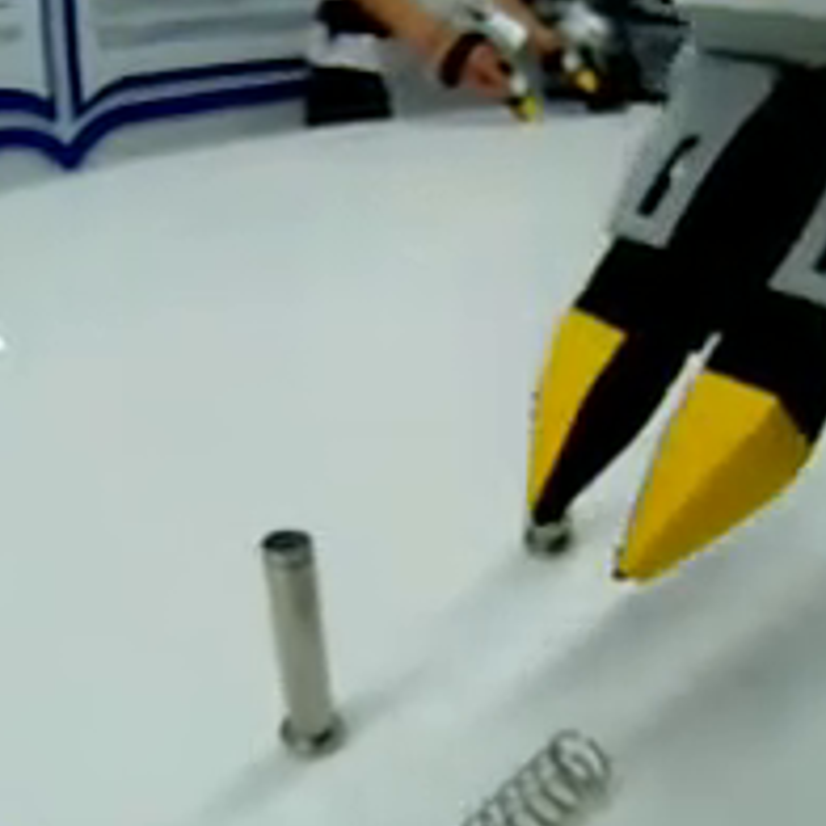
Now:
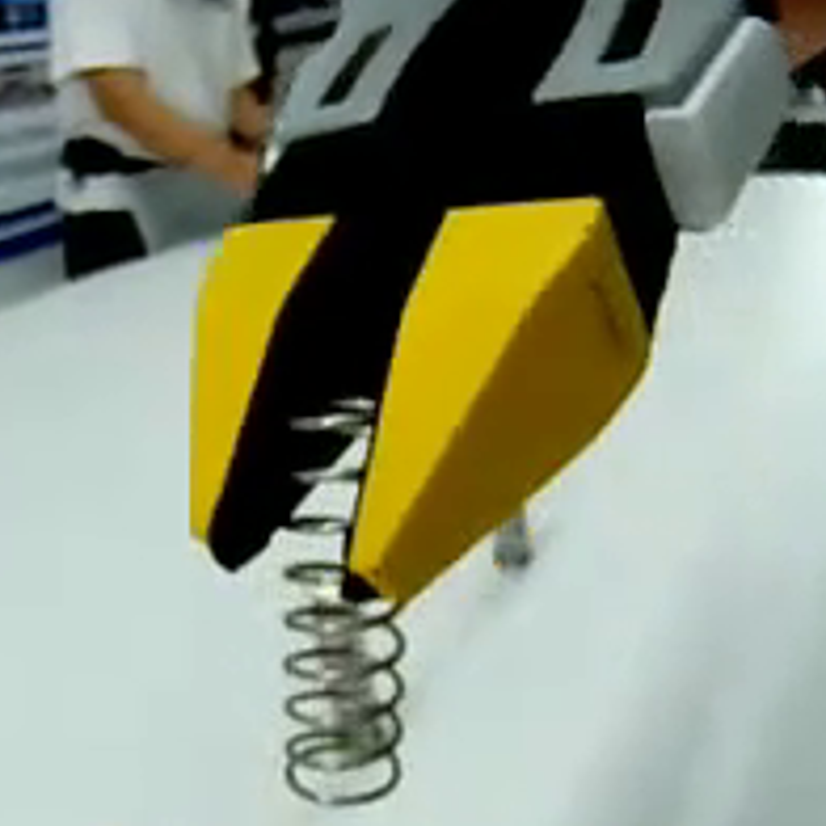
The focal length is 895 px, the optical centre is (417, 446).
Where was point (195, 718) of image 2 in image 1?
[382, 514]
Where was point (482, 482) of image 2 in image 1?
moved
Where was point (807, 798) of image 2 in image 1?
out of view
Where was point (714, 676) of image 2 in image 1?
out of view
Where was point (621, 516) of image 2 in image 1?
out of view
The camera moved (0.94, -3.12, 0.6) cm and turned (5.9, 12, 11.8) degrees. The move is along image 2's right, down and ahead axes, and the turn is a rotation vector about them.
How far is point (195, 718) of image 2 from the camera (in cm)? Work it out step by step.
In image 1: (382, 514)
Lens distortion: too large to triangulate
Depth ≈ 29.9 cm
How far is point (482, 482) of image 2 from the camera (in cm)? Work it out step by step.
In image 1: it moved, so can't triangulate
Depth ≈ 9.7 cm
